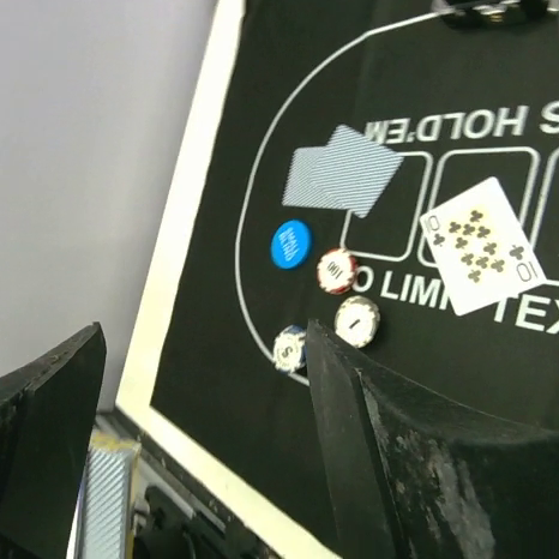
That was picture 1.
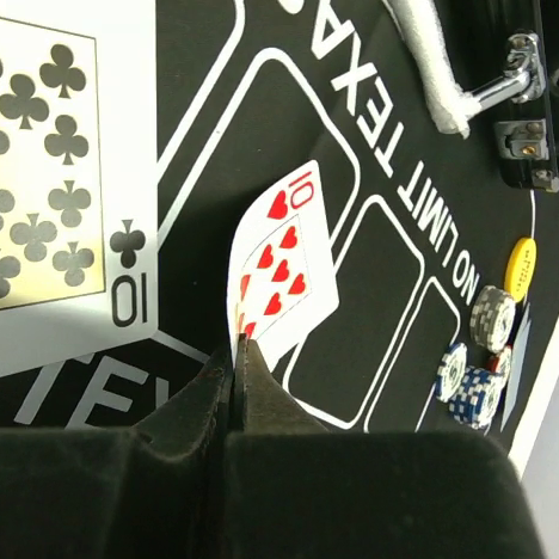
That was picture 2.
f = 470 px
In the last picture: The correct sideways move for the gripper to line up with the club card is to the left.
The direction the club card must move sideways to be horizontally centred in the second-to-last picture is left.
